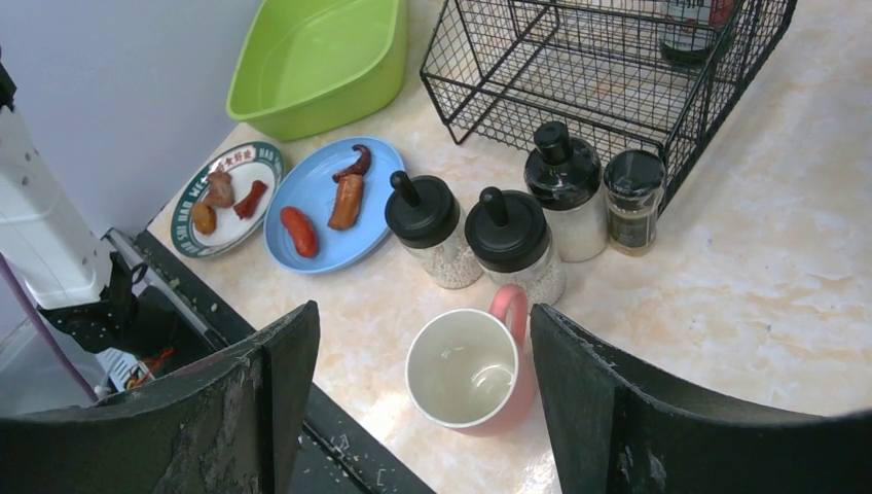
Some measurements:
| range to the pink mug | 39 cm |
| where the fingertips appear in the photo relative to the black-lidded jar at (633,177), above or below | below |
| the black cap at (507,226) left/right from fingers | right: 6 cm |
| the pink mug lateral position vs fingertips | right: 3 cm |
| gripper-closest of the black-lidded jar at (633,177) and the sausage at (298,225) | the black-lidded jar |
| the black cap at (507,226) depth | 33 cm |
